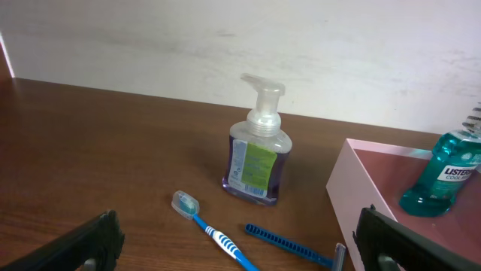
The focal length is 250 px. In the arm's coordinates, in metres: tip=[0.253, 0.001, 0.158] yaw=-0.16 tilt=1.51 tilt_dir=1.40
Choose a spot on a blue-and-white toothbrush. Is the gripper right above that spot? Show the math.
Blue-and-white toothbrush: at (184, 202)
Spot straight below the gripper: below the picture
Gap right in the picture ~ -0.049 m
Gap up in the picture ~ 0.155 m
Picture right, in the arm's axes = (cos(yaw), sin(yaw)) = (cos(-0.16), sin(-0.16)) = (0.987, -0.159)
Picture up, in the arm's axes = (-sin(yaw), cos(yaw)) = (0.159, 0.987)
Move = gap right * picture right + gap up * picture up = -0.049 * (0.987, -0.159) + 0.155 * (0.159, 0.987) = (-0.024, 0.161) m
New position = tip + move = (0.253, 0.001) + (-0.024, 0.161) = (0.229, 0.162) m
Length of the move = sqrt((-0.024)**2 + 0.161**2) = 0.163 m
Lined up (within 0.02 m)? 0.163 >= 0.02, so no
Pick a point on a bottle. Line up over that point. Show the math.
Bottle: at (261, 144)
Spot straight below the gripper: below the picture
Gap right in the picture ~ 0.034 m
Gap up in the picture ~ 0.183 m
Picture right, in the arm's axes = (cos(yaw), sin(yaw)) = (cos(-0.16), sin(-0.16)) = (0.987, -0.159)
Picture up, in the arm's axes = (-sin(yaw), cos(yaw)) = (0.159, 0.987)
Move = gap right * picture right + gap up * picture up = 0.034 * (0.987, -0.159) + 0.183 * (0.159, 0.987) = (0.063, 0.175) m
New position = tip + move = (0.253, 0.001) + (0.063, 0.175) = (0.316, 0.176) m
Length of the move = sqrt(0.063**2 + 0.175**2) = 0.186 m
Lined up to begin with (within 0.02 m)? 0.186 >= 0.02, so no
